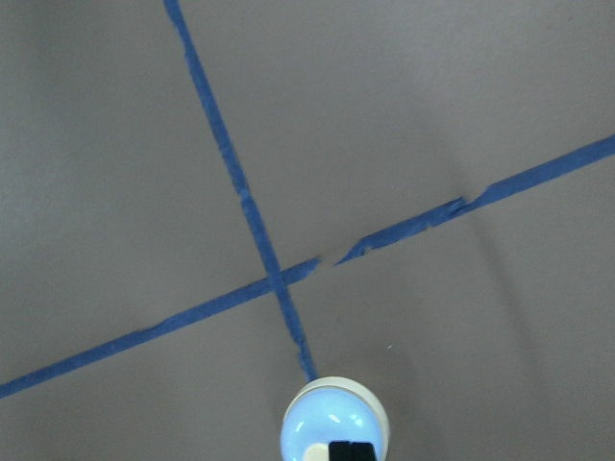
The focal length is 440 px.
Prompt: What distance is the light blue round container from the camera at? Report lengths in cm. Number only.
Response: 24.4

